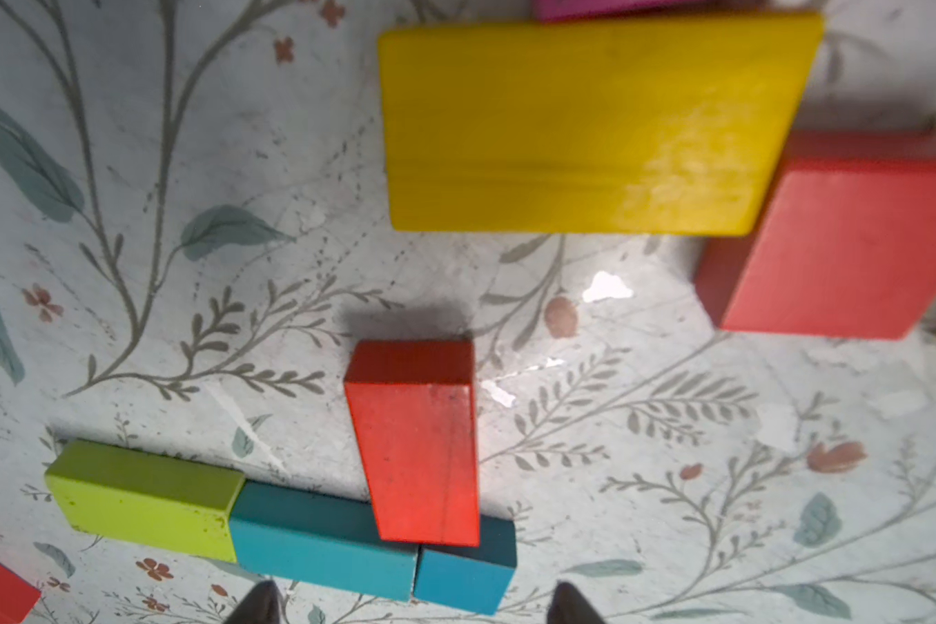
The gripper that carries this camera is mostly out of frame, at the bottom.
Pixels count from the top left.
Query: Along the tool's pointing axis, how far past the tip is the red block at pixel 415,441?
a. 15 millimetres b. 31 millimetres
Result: b
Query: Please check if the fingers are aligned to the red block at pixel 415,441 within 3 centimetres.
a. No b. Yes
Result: b
